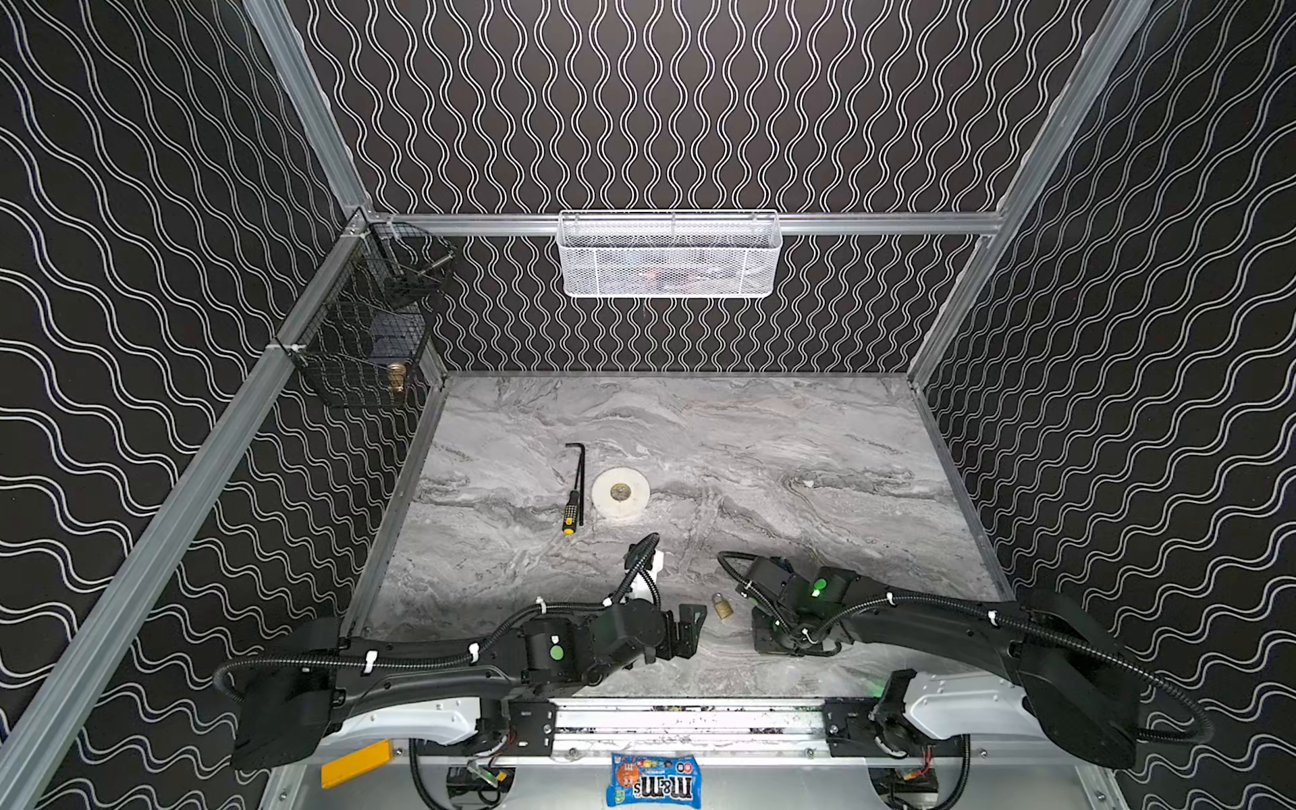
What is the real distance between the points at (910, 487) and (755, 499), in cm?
32.2
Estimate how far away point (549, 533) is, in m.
0.961
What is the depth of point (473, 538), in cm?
95.5
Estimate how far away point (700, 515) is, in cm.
98.4
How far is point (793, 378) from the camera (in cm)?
123.2
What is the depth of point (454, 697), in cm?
50.7
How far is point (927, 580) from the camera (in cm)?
90.6
